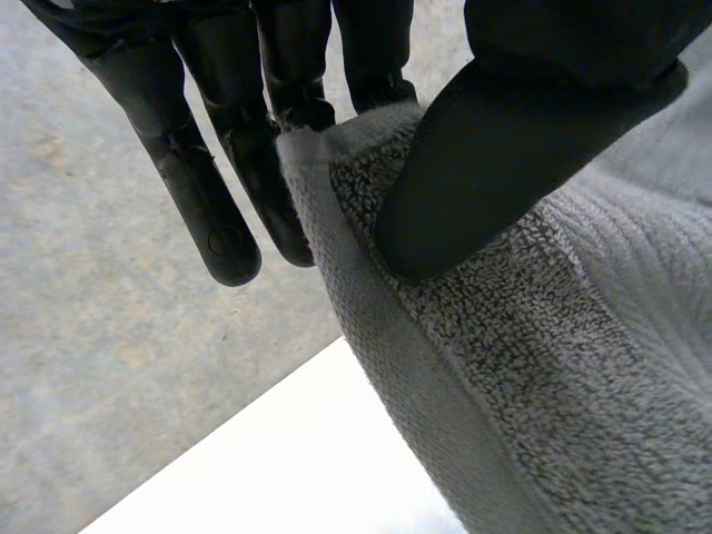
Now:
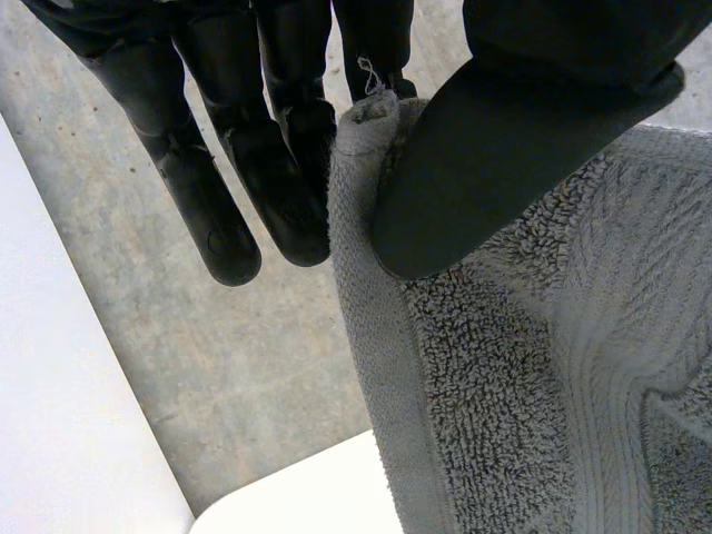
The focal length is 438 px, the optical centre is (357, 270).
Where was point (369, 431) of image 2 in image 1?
[215, 431]
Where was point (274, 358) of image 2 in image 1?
[87, 382]
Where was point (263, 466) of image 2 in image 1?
[98, 503]
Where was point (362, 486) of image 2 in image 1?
[205, 495]
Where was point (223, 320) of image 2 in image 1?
[8, 354]
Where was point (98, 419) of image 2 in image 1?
out of view
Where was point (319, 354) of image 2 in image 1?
[142, 365]
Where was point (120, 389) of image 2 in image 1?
out of view
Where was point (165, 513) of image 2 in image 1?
out of view
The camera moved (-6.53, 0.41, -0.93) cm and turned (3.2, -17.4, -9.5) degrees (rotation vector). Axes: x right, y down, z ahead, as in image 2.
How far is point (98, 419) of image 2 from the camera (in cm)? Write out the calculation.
Same point in image 1: out of view, so can't triangulate
Depth by eye: about 50.1 cm
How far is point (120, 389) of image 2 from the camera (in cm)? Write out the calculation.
Same point in image 1: out of view, so can't triangulate
Depth by eye: about 57.1 cm
